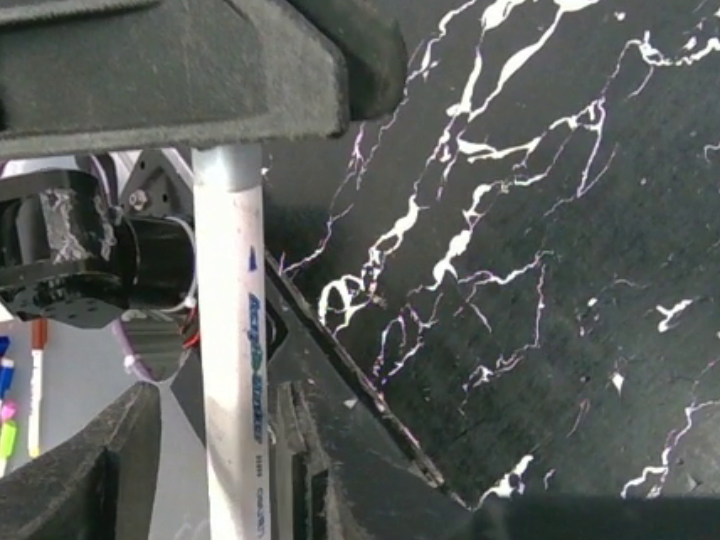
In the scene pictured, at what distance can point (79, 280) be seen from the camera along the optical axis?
1.252 feet

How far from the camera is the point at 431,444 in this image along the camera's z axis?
1.216 ft

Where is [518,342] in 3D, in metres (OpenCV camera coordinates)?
(0.071, 0.033, 0.344)

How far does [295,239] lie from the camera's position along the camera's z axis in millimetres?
438

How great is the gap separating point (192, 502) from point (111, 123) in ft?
1.361

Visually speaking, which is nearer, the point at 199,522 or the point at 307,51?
the point at 307,51

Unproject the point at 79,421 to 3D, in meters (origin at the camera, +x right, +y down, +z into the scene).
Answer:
(-0.044, 0.024, 0.110)

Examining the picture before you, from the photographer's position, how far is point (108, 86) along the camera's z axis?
123mm

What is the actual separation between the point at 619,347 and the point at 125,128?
9.79 inches

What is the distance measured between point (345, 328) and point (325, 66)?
30.7 centimetres

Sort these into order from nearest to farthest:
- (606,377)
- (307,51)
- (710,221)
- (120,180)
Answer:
(307,51)
(710,221)
(606,377)
(120,180)

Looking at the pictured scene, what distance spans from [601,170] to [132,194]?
34.8 centimetres

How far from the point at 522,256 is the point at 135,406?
0.810 ft

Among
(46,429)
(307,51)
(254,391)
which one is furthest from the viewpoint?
(46,429)

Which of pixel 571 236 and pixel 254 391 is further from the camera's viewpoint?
pixel 571 236

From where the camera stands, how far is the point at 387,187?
0.397m

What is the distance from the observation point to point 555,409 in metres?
0.332

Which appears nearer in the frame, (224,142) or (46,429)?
(224,142)

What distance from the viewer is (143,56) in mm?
119

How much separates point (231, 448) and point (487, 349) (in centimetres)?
23.6

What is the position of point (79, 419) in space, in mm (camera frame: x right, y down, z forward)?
(-45, 24, 111)

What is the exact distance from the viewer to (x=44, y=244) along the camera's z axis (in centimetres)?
37.9

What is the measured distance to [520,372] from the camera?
1.126ft
